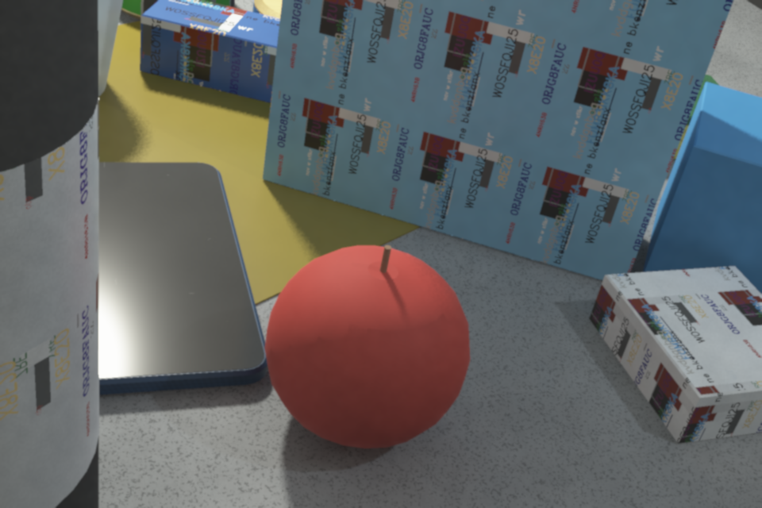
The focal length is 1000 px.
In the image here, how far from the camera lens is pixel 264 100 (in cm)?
58.6

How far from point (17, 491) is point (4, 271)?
2.88 inches

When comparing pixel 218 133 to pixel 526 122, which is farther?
pixel 218 133

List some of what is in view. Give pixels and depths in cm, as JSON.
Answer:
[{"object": "phone", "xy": [172, 282], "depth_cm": 42.3}]

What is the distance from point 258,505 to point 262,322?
0.324 ft

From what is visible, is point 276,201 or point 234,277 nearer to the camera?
point 234,277

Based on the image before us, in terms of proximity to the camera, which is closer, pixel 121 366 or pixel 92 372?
pixel 92 372

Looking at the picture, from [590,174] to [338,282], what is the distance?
16.9 centimetres

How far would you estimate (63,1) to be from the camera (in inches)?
8.05

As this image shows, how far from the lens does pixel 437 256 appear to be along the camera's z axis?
487 millimetres

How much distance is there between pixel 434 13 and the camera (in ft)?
1.455

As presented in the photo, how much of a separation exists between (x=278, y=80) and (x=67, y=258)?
25.8cm

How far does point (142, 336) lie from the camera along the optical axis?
39.3 cm

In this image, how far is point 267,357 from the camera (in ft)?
1.181

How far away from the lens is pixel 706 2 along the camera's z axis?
1.341 feet

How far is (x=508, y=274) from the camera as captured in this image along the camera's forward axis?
48.5cm

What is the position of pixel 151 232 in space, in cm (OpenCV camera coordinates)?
(-10.4, -0.9, 45.0)

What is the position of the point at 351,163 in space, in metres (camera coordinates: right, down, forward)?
(-0.015, -0.045, 0.496)
